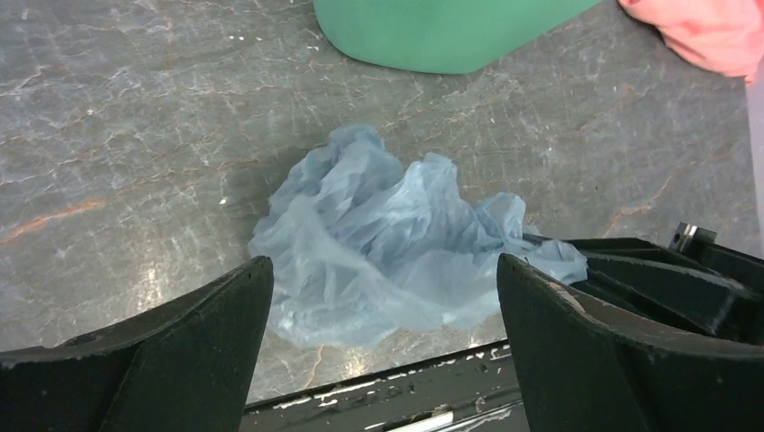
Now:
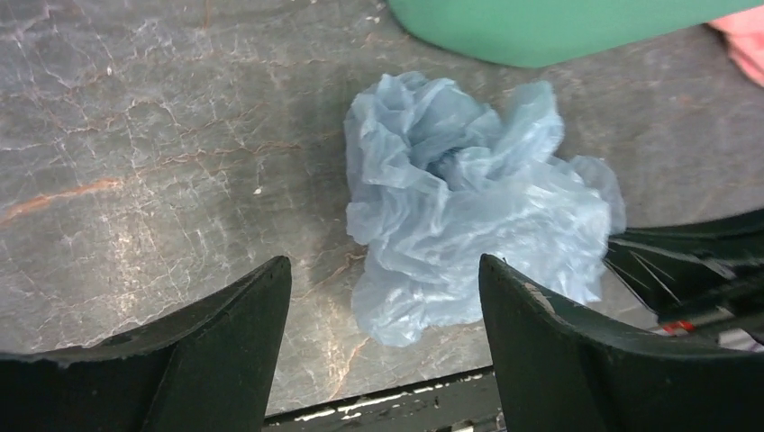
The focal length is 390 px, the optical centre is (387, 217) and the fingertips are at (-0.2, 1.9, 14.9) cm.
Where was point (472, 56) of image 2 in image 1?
[407, 69]
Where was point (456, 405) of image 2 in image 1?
[432, 390]
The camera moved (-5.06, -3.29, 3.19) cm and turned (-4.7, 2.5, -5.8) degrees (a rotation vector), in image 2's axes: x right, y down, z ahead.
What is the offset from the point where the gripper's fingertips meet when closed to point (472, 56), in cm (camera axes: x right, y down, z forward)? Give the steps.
Same point in image 1: (407, 69)
Lens distortion: small
Corrected for the turn = (407, 69) rotated by (4.7, -2.5, 5.8) degrees = (407, 34)
Shift in x = 407 - 472 = -65 px
Pixels from centre = 407 - 387 = 20 px
Depth = (focal length * move right - pixels from centre * move ahead) / shift = (390 * (-5.06) - 20 * 3.19) / (-65) = (-1973.4 - 63.8) / (-65) = -2037.2 / (-65) = 31.3 cm
Right of the camera = (x - centre x) * depth / focal length = (472 - 387) * 31.3 / 390 = 6.8 cm
Down from the camera = (y - centre y) * depth / focal length = (56 - 217) * 31.3 / 390 = -12.9 cm
From the fingertips = (right, down, depth) - fingertips = (6.8, -12.9, 31.3) - (-0.2, 1.9, 14.9) = (7.0, -14.8, 16.4) cm
Would the fingertips close on that exact spot? no
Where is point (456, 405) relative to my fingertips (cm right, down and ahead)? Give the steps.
Same point in image 1: (432, 390)
Lens distortion: small
Corrected for the turn = (432, 390) rotated by (4.7, -2.5, 5.8) degrees = (398, 355)
Shift in x = 398 - 456 = -58 px
Pixels from centre = 398 - 387 = 11 px
Depth = (focal length * move right - pixels from centre * move ahead) / shift = (390 * (-5.06) - 11 * 3.19) / (-58) = (-1973.4 - 35.09) / (-58) = -2008.49 / (-58) = 34.6 cm
Right of the camera ~ 6.1 cm
Down from the camera ~ 16.9 cm
From the fingertips = (right, down, depth) - fingertips = (6.1, 16.9, 34.6) - (-0.2, 1.9, 14.9) = (6.3, 15.0, 19.7) cm
Would the fingertips close on that exact spot? no
